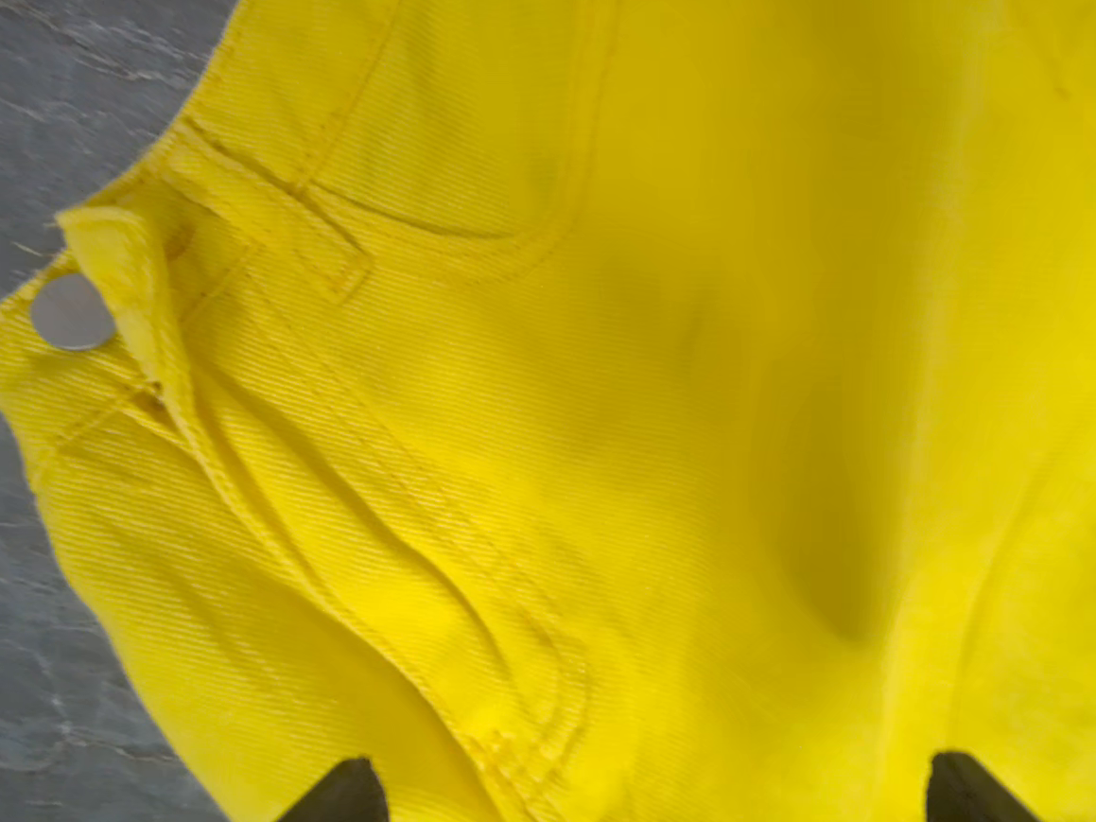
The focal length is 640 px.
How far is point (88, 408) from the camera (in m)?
0.139
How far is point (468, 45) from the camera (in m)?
0.151
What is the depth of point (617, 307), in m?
0.158
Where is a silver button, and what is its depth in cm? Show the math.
Location: (72, 319)
Edges: (38, 333), (102, 298)
Size in pixels = sqrt((102 - 38)**2 + (333 - 298)**2) = 73 px
Actual size ~ 1.5 cm
Depth = focal length * actual size / size in pixels = 640 * 1.5 / 73 = 13.2 cm
